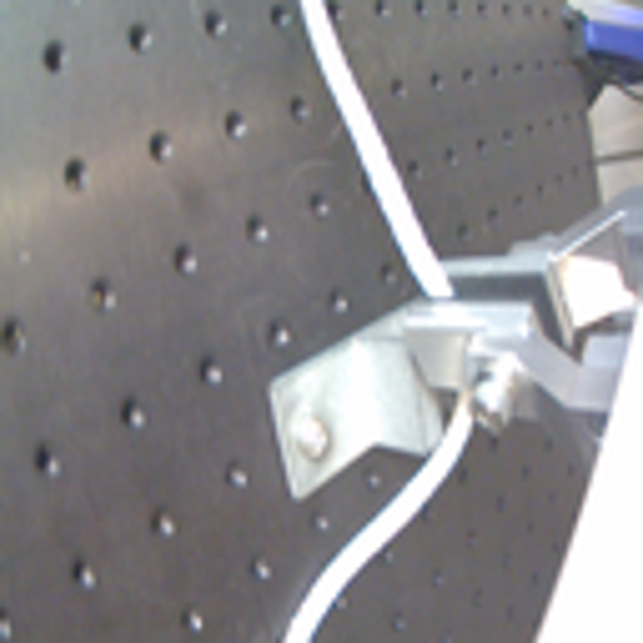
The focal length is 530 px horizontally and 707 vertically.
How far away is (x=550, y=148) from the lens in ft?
0.89

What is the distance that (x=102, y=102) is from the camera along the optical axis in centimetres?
13.0

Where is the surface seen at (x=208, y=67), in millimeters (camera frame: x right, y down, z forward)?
(-32, -57, 148)

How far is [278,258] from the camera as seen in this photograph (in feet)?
0.54

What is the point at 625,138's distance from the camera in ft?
3.09

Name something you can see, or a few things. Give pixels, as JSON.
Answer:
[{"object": "cable", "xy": [394, 203]}]

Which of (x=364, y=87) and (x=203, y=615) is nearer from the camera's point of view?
(x=203, y=615)

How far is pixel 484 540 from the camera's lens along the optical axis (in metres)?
0.23

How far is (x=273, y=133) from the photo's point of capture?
162 mm

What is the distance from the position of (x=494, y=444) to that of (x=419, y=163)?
107 mm

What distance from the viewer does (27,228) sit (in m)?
0.12

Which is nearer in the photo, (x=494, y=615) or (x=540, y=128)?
(x=494, y=615)

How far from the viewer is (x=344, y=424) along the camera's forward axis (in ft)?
0.57

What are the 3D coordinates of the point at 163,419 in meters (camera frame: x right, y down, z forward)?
(-0.042, 0.020, 0.140)

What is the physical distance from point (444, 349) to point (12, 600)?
12.3cm

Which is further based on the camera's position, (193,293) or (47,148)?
(193,293)

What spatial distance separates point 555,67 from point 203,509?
0.880 ft

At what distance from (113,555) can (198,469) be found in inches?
1.20
